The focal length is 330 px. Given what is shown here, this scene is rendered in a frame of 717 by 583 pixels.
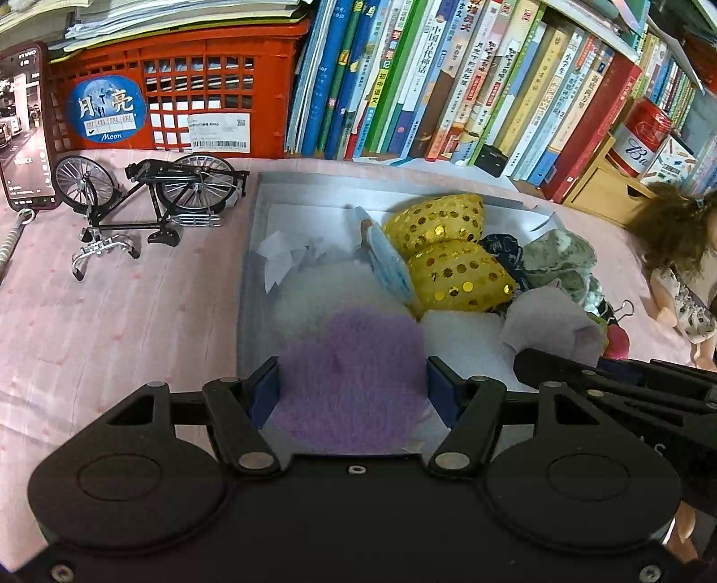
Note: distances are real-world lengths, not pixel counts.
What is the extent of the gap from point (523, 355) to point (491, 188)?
10.61 inches

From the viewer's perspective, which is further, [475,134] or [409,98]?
[475,134]

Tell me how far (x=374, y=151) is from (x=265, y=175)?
5.98 inches

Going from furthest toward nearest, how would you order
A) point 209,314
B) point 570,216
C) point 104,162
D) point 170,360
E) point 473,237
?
point 570,216 > point 104,162 > point 473,237 > point 209,314 > point 170,360

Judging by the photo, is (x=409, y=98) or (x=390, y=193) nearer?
(x=390, y=193)

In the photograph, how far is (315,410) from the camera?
131 mm

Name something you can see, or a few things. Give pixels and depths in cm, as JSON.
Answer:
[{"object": "fuzzy purple puff", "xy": [354, 372], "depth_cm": 13.7}, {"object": "metal model bicycle", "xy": [153, 202], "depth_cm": 22.4}, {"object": "grey box", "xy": [251, 269], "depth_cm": 18.7}]

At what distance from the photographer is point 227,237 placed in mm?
237

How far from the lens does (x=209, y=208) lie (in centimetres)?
23.6

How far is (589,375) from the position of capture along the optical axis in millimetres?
117

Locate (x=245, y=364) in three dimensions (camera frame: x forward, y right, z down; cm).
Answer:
(15.6, -5.5, 4.0)

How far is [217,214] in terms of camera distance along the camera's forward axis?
0.237 metres

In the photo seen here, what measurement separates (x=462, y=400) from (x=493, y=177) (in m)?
0.370

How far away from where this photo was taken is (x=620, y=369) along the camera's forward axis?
0.429 feet

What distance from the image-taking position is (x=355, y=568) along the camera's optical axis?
0.035 metres

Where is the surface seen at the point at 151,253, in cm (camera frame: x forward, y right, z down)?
(21.6, -15.3, -2.2)

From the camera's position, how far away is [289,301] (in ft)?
0.577

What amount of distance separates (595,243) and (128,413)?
485mm
